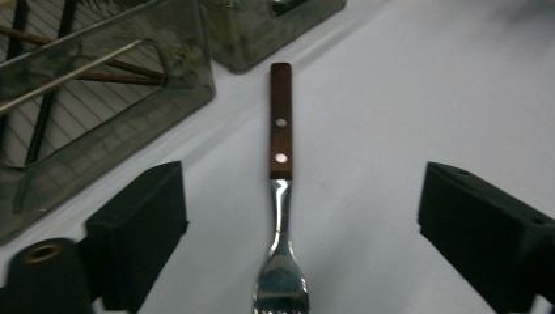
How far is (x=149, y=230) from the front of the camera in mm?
71

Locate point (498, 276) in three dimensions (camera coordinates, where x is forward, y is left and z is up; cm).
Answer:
(6.6, -5.1, -2.8)

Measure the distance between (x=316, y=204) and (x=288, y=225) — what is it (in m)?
0.02

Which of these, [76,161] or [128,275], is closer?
[128,275]

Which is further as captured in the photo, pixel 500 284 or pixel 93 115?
pixel 93 115

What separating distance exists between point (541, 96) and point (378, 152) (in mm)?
142

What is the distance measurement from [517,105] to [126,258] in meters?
0.26

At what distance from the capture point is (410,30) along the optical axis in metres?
0.26

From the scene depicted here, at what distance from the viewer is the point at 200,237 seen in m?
0.14

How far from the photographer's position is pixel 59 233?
0.14m

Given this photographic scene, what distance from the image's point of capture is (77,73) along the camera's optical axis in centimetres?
12.1

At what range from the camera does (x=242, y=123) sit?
0.19m

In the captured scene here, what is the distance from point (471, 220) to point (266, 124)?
0.439 feet

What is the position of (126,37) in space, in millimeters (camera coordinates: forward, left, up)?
(128, 69, 54)

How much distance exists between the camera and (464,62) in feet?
0.76

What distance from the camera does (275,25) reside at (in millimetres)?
212

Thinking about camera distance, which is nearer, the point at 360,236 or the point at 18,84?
the point at 18,84

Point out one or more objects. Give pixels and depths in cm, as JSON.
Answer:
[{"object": "fork", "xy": [280, 196], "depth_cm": 15.3}]
